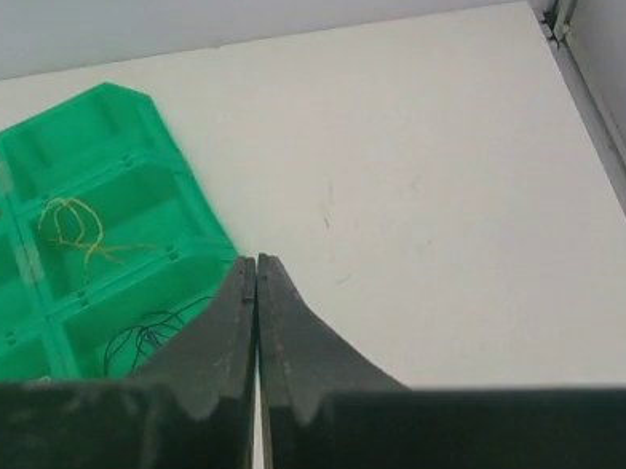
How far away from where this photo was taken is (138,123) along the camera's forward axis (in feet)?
2.327

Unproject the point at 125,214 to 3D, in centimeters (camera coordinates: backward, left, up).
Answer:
(-65.3, 20.1, 2.1)

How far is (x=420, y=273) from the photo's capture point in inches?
24.37

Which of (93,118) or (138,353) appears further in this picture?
(93,118)

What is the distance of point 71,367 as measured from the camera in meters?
0.514

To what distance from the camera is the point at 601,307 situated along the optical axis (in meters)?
0.590

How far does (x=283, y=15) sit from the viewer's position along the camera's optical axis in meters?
0.769

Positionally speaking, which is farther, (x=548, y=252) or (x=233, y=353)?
(x=548, y=252)

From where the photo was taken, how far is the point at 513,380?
0.564 meters

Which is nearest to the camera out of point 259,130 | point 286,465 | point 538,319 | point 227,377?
point 286,465

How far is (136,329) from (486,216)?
1.200 ft

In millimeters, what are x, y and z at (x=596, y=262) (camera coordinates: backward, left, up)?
(-612, -266, -25)

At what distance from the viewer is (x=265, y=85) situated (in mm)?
755

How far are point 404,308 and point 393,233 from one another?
0.266 feet

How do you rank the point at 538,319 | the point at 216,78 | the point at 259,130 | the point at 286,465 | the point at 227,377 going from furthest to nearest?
the point at 216,78, the point at 259,130, the point at 538,319, the point at 227,377, the point at 286,465

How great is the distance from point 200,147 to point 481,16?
15.30 inches

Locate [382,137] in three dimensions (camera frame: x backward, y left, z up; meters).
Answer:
(-0.701, -0.077, 0.109)

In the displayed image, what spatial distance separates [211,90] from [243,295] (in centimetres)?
68.0

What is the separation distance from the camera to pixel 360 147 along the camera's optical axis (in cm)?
69.7

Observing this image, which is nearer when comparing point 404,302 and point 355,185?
point 404,302

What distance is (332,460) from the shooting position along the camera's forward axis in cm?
3.4

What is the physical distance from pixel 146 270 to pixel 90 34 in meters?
0.370

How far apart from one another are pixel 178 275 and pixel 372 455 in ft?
1.830
